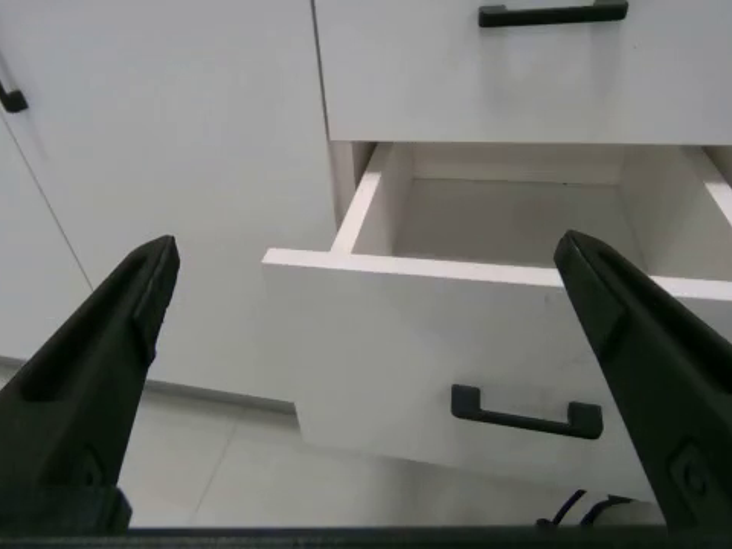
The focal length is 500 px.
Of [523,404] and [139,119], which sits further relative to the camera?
[139,119]

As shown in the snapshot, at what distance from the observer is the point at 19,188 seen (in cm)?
59.2

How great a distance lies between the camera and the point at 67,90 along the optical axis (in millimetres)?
503

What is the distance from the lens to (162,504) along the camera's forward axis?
2.403ft

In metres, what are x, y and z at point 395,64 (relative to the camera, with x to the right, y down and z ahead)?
(0.024, -0.181, 0.436)

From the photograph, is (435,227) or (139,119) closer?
(139,119)

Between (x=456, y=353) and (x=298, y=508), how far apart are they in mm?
493

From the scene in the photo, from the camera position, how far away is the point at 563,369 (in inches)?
13.84

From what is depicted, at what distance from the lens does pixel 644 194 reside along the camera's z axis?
0.59 metres

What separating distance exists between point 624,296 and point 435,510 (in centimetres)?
69.7

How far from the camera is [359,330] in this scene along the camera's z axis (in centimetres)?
36.4

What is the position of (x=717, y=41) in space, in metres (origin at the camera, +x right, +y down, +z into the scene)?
(0.258, -0.171, 0.387)

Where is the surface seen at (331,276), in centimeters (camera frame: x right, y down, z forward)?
(-2.5, 0.2, 34.0)

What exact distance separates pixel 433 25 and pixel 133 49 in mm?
282

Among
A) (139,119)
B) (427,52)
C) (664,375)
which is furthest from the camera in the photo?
(139,119)

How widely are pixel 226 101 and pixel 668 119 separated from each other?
388mm

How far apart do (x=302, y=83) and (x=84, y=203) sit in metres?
0.32

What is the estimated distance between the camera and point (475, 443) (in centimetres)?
41.7

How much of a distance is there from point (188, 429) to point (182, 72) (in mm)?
585

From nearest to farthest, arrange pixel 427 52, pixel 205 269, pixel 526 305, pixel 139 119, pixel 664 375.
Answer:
1. pixel 664 375
2. pixel 526 305
3. pixel 427 52
4. pixel 139 119
5. pixel 205 269

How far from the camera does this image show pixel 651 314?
0.337 ft

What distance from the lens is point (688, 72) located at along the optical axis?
1.318 feet
